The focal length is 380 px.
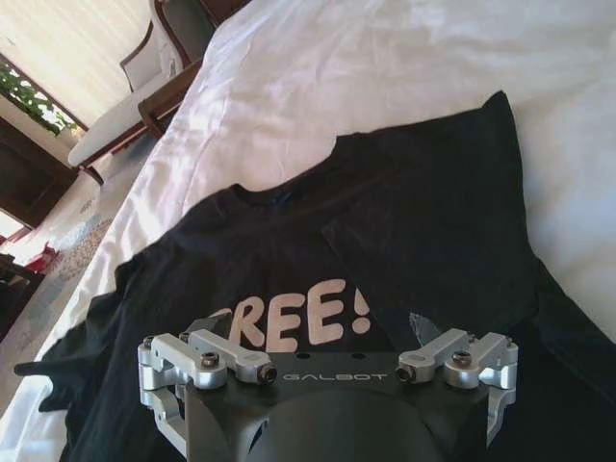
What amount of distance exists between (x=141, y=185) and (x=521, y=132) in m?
0.706

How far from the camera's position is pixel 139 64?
3477mm

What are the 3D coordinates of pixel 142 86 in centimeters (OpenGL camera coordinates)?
(-152.3, 141.1, -355.7)

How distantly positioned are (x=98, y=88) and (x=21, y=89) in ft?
4.067

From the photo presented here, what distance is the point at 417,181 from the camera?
0.336m

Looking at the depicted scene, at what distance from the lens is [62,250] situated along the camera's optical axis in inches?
122.69

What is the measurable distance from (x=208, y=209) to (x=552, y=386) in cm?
40.3

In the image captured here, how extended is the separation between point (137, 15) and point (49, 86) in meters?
1.319

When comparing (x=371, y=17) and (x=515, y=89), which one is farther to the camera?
(x=371, y=17)

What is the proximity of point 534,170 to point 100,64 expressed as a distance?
427.5 centimetres

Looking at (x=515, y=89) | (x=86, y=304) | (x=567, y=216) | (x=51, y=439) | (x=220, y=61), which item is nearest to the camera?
(x=567, y=216)

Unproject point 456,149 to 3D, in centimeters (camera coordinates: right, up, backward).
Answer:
(13.6, 7.5, -33.2)

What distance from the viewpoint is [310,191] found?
0.416 meters

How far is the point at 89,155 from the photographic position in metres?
3.487

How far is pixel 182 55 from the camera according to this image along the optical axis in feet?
9.064

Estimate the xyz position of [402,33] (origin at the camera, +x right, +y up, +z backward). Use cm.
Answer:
(14.0, 28.3, -52.5)

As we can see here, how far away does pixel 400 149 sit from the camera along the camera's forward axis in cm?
37.5

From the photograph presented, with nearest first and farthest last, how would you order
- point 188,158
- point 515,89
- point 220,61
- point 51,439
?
1. point 515,89
2. point 51,439
3. point 188,158
4. point 220,61

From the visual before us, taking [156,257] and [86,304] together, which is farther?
[86,304]

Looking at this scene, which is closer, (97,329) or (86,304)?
(97,329)

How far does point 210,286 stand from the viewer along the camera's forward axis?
0.396 m

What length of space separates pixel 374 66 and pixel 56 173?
511.7 cm

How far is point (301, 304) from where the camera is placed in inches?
12.66
